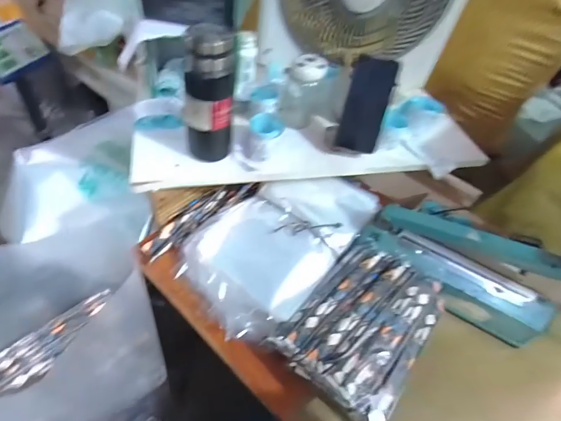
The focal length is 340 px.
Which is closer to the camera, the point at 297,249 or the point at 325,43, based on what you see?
the point at 297,249

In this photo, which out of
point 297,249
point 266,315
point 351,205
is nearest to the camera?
point 266,315

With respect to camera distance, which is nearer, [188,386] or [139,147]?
[139,147]

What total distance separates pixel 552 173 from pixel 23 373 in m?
0.919

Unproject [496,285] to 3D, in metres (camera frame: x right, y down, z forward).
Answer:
(0.338, 0.118, 0.581)

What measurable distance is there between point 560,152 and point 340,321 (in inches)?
18.85

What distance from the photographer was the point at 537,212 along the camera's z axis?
67.6cm

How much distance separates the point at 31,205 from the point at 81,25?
568 mm

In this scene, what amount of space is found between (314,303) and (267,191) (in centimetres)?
23.1

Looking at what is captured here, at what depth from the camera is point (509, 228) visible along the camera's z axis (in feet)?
2.534

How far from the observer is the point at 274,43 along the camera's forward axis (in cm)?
75.7

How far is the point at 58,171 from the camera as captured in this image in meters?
0.795

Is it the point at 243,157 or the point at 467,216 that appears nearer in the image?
the point at 243,157

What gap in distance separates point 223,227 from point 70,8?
0.879m

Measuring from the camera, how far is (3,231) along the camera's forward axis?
0.810 m

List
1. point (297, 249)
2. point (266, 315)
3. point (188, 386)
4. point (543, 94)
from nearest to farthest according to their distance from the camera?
point (266, 315)
point (297, 249)
point (188, 386)
point (543, 94)

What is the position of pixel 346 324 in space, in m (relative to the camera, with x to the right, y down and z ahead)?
(0.092, 0.162, 0.498)

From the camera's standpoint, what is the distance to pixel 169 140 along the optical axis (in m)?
0.650

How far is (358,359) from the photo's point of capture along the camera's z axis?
0.465 meters

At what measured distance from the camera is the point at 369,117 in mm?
646

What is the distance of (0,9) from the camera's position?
1.297 m

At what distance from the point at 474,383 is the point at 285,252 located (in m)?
0.545

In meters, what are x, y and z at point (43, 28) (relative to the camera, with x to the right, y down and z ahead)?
(-0.854, -0.656, 1.147)
